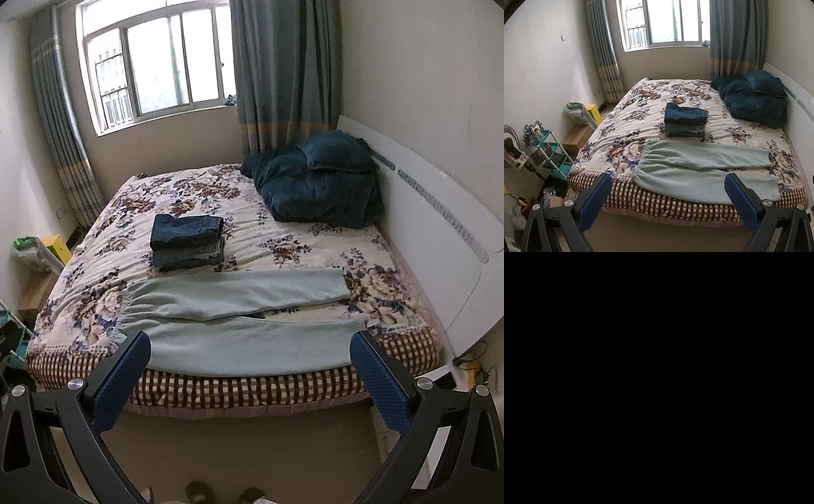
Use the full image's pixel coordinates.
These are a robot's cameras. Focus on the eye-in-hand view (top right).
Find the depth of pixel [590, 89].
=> 2.17 m.
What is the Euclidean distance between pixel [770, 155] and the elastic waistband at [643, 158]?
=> 0.97 m.
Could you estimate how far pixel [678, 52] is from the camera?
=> 1.87 m.
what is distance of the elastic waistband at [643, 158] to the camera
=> 0.91 m.
